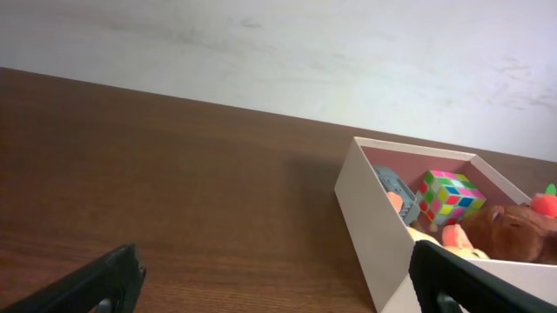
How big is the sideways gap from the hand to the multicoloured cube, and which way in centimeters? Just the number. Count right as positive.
+22.6

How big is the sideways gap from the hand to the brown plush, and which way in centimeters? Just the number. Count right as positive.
+22.2

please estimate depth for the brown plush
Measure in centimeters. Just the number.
26.9

